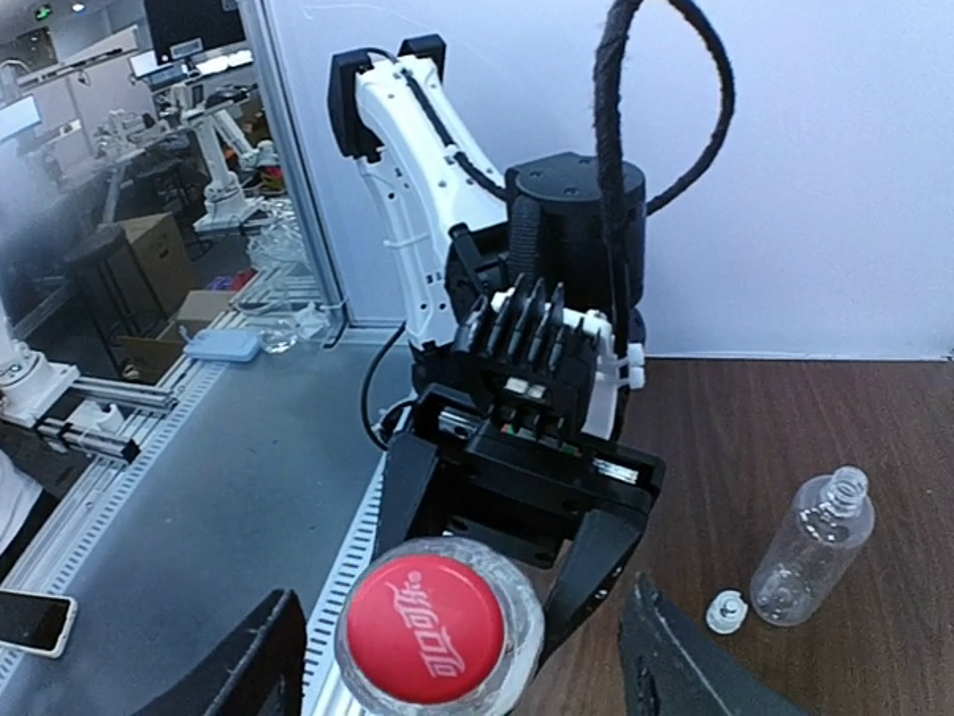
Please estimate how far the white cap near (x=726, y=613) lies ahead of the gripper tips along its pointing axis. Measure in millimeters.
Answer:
The remaining forward travel before the fingers are even with the white cap near (x=726, y=613) is 185 mm.
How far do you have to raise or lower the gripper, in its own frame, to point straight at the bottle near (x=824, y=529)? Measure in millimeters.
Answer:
The gripper's vertical error to the bottle near (x=824, y=529), expressed in its own frame, is 159 mm down.
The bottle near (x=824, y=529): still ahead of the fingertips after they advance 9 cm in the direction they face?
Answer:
Yep.
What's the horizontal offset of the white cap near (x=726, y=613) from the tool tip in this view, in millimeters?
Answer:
The lateral move that lines the hand up with the white cap near (x=726, y=613) is 228 mm right.
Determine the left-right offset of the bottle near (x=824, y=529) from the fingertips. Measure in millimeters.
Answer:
The sideways correction needed to align the end effector with the bottle near (x=824, y=529) is 257 mm right.
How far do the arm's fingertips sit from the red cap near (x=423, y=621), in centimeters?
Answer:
From the end effector fingertips to the red cap near (x=423, y=621) it is 1.0 cm.
